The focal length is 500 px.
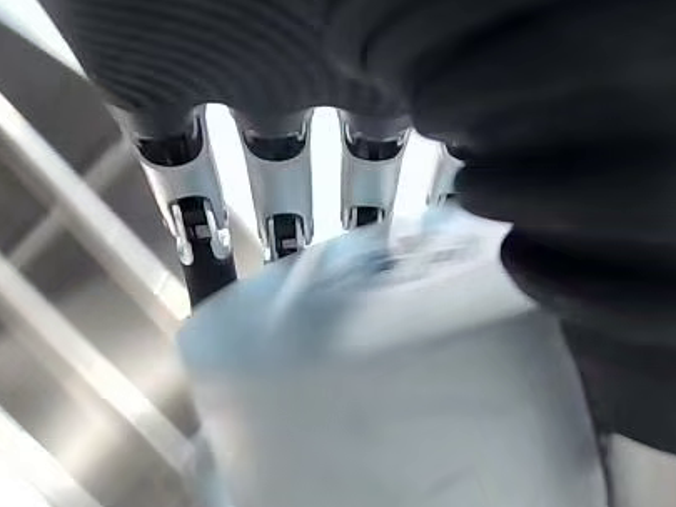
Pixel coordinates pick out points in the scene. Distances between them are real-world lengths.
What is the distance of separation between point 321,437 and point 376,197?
9.4cm

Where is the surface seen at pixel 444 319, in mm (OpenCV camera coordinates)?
(16, 10, 73)

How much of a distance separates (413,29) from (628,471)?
0.213 ft

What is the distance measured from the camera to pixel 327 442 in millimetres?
76

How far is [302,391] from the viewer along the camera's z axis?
7.7 centimetres

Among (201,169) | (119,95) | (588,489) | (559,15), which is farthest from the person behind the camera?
(201,169)

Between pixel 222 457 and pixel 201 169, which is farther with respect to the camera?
pixel 201 169

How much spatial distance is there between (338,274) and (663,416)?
5.2 centimetres

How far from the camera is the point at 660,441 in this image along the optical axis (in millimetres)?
60

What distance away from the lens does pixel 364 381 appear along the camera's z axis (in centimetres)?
7.3

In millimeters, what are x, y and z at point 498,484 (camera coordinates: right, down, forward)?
(23, 33, 69)

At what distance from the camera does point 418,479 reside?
71 millimetres

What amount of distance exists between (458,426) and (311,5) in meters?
0.059

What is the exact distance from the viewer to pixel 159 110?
4.12 inches

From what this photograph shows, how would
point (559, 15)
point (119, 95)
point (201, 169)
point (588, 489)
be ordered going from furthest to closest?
point (201, 169)
point (119, 95)
point (588, 489)
point (559, 15)

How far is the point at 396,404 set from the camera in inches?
2.84

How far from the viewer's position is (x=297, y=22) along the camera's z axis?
7.1 centimetres

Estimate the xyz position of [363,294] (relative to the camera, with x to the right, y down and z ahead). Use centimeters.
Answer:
(0.4, 0.6, 7.9)

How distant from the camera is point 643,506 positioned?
0.067 metres

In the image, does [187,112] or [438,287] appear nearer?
[438,287]

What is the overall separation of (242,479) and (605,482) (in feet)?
0.187

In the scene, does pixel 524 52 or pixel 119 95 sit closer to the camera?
pixel 524 52
